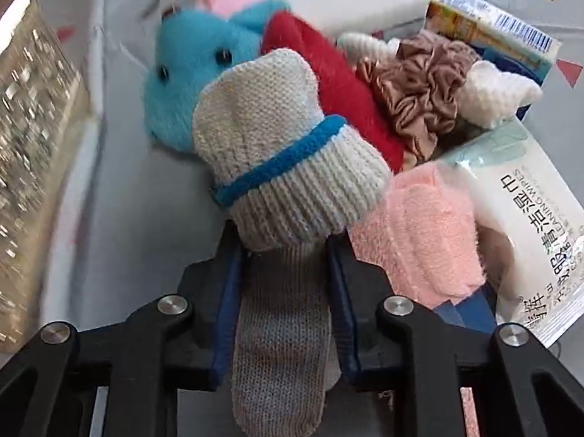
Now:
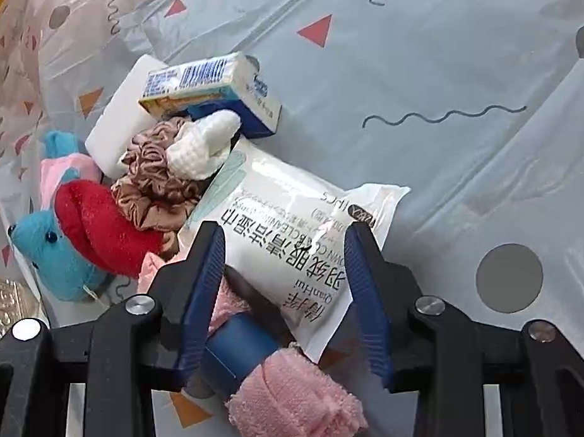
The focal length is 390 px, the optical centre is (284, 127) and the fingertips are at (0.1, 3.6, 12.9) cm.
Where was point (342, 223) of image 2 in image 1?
out of view
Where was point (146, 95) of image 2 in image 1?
[446, 3]
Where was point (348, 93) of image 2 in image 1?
[580, 139]
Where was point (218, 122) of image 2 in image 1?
[529, 88]
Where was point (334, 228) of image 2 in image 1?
out of view
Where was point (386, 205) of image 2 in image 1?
out of view
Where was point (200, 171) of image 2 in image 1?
[493, 118]
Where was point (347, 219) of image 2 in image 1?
out of view
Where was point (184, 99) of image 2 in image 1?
[492, 40]
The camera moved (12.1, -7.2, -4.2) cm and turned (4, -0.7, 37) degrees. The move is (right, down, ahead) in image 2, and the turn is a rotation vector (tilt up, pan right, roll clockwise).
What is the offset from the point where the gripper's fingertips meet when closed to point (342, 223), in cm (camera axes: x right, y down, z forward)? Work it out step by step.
Same point in image 1: out of view, so can't triangulate
Depth by eye ≈ 16.5 cm
Right of the camera ≈ 2.6 cm
Down from the camera ≈ 4.2 cm
From the fingertips = (right, down, depth) - fingertips = (2.6, 4.2, 16.5) - (0.1, 3.6, 12.9) = (2.5, 0.6, 3.6) cm
Between the fingers? no
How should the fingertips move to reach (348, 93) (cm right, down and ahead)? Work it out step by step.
Same point in image 1: (580, 139)
Lens distortion: too large to triangulate
Depth by eye ≈ 22.9 cm
Right of the camera = (x - centre x) · depth / focal length = (348 - 284) · 22.9 / 390 = 3.8 cm
Down from the camera = (y - centre y) · depth / focal length = (93 - 127) · 22.9 / 390 = -2.0 cm
From the fingertips = (right, down, depth) - fingertips = (3.8, -2.0, 22.9) - (0.1, 3.6, 12.9) = (3.7, -5.6, 10.0) cm
Between the fingers? no
